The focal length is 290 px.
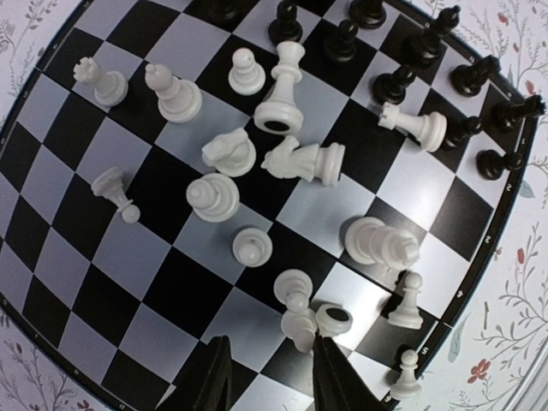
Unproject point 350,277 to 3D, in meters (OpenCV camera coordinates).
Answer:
(0.034, 0.033, 0.119)

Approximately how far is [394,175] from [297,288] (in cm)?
6.4

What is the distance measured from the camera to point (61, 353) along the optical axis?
11.8cm

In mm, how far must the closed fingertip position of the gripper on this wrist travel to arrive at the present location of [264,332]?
26

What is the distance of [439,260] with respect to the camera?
0.12 metres

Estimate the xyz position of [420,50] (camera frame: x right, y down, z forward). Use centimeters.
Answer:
(7.2, -7.3, 11.6)

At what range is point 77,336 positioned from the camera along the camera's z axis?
0.12 m

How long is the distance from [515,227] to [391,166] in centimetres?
10.5

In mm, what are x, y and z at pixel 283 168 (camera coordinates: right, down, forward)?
(5, -13, 113)

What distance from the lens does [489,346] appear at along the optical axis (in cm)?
13.5

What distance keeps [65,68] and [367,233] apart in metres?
0.17

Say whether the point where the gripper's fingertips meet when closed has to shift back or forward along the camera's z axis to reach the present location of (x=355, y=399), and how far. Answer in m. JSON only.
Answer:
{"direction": "back", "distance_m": 0.038}

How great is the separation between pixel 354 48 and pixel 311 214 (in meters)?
0.08

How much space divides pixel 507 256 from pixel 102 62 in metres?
0.25

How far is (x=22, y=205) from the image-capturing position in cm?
12.0

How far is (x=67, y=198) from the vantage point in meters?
0.12

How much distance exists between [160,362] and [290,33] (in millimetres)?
163

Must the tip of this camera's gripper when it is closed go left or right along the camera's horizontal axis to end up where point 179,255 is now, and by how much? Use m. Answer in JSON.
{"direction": "left", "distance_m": 0.040}

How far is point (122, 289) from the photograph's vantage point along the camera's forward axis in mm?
119

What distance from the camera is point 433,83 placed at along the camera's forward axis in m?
0.12

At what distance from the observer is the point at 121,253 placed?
11.9 cm

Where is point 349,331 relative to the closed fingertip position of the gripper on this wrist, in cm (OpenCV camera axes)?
(3.5, 0.7, 2.5)
